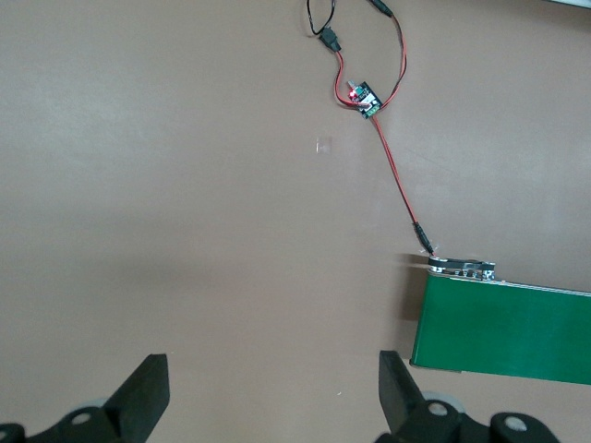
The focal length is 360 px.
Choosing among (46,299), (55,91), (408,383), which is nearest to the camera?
(408,383)

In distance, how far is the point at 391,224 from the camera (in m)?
0.607

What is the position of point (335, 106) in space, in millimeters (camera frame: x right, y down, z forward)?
(60, -192, 576)

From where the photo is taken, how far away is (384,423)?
25.79 inches

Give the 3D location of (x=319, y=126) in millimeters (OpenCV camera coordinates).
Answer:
(33, -160, 580)

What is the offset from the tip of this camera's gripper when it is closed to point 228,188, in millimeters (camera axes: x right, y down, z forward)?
(-104, -123, 421)

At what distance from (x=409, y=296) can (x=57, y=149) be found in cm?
63.0

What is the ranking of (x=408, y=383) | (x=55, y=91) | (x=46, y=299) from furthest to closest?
(x=46, y=299)
(x=55, y=91)
(x=408, y=383)

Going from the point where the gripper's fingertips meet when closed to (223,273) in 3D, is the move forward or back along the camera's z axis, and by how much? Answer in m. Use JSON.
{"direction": "forward", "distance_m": 0.439}

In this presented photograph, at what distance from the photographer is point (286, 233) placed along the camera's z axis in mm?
600

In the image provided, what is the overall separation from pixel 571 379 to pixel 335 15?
701 millimetres

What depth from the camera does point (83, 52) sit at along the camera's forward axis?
1.794ft

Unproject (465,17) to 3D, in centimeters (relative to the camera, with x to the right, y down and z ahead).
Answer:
(26.8, -33.3, 56.8)

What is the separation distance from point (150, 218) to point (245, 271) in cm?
17.8

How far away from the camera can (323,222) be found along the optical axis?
1.971 feet

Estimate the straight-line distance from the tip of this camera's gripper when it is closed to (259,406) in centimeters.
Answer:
54.5

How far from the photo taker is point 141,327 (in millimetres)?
608

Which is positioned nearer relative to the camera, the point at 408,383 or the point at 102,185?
the point at 408,383

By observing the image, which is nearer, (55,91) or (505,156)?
(55,91)

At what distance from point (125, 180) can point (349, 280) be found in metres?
0.406

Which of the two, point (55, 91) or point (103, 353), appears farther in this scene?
point (103, 353)

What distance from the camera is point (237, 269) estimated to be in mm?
604

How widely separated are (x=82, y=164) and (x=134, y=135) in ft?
0.316

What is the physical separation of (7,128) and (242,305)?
1.521 feet

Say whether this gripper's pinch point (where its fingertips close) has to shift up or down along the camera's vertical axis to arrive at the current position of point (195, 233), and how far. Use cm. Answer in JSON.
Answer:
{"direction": "up", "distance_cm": 4.8}

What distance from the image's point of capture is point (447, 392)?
65.3 cm

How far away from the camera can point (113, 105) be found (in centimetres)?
56.0
